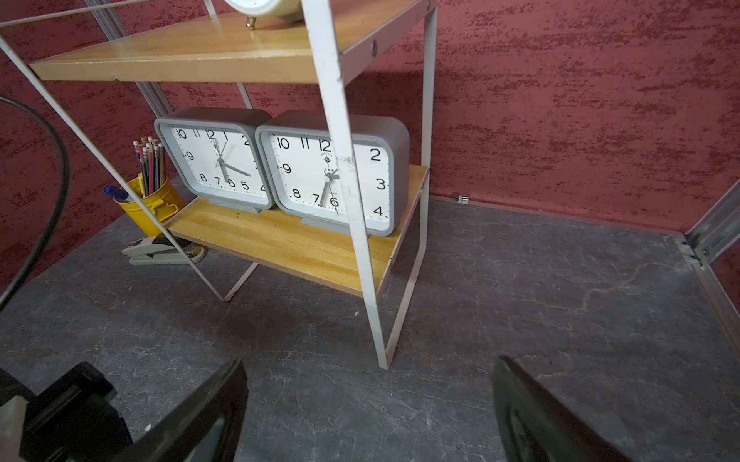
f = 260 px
> How much is the distance from the spot at pixel (257, 200) to the spot at pixel (368, 216)? Give it in cm. Round it.
About 15 cm.
> Measure the spot at pixel (510, 350) to the spot at pixel (169, 295), straight line. Give it in cm. Round it.
About 55 cm.
> Quick sanity check: the spot at pixel (553, 188) more than 20 cm out from the camera? Answer yes or no.
Yes.
> From the camera, how far is the spot at pixel (169, 295)? Give it in cm. Round it.
About 46 cm.
> How far is the spot at pixel (368, 216) from me, looking through this camera? Give it in cm. Round it.
About 27 cm.
> In this picture, how far from the camera is the spot at pixel (553, 349)? Give it in cm. Round it.
About 33 cm.
> I'd like to know the distance between the spot at pixel (221, 194) and the spot at pixel (553, 188). Give it in cm. Round it.
About 56 cm.
> Tell me if the spot at pixel (510, 350) is beyond 10 cm from the camera. Answer yes or no.
Yes.
